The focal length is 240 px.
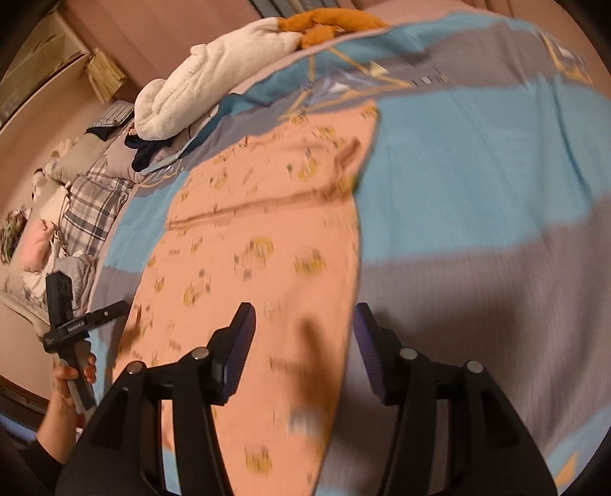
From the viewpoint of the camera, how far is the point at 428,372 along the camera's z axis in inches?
2.50

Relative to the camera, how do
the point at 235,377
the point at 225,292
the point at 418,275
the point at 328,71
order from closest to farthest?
1. the point at 235,377
2. the point at 418,275
3. the point at 225,292
4. the point at 328,71

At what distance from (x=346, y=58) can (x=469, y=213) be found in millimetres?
389

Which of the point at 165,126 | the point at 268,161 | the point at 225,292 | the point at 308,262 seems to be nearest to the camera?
the point at 308,262

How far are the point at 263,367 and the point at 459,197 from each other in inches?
7.79

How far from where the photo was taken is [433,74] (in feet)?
0.846

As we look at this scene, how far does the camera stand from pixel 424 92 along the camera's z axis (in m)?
0.244

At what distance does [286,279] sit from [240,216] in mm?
124

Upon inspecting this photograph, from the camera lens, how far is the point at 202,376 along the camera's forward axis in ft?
0.221

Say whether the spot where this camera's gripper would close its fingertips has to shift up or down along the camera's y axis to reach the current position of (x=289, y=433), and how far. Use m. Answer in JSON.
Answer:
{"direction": "down", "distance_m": 0.086}

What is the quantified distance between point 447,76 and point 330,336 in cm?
39.7

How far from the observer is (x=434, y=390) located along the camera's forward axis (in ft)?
0.181

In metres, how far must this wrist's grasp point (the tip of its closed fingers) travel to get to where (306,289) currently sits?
0.043

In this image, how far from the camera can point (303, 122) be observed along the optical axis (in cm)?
31.5

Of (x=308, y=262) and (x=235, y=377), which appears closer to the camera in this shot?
(x=235, y=377)

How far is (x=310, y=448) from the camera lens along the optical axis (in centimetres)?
10.9

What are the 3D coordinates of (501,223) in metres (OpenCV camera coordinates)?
(0.141, -0.019, 0.125)

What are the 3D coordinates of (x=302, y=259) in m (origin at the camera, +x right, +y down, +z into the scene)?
(-0.003, 0.008, 0.189)

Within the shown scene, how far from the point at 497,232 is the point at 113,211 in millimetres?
1153

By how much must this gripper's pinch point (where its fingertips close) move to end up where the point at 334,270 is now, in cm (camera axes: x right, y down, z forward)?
(1.9, -2.1, 4.0)

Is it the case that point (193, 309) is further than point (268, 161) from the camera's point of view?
No

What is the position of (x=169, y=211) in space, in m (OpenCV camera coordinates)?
(-0.249, -0.069, 0.370)

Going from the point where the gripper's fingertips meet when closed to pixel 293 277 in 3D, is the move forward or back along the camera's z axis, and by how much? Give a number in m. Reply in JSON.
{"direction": "forward", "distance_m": 0.054}

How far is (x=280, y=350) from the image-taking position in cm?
15.6

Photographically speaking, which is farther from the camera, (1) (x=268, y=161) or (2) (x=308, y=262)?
(1) (x=268, y=161)

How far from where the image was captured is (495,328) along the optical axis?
0.323 feet

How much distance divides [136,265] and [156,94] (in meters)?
0.535
